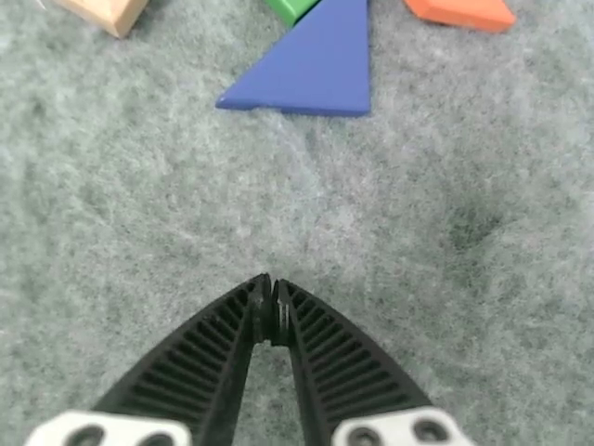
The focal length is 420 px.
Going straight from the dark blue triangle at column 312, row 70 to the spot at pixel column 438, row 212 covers 6.4 cm.
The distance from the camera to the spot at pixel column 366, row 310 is 13.9 cm.
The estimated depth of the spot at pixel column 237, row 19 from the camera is 13.6 cm.
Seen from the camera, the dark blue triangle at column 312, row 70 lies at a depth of 13.1 cm.
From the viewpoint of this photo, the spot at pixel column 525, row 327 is 14.9 cm away.
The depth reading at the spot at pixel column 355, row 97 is 13.5 cm.
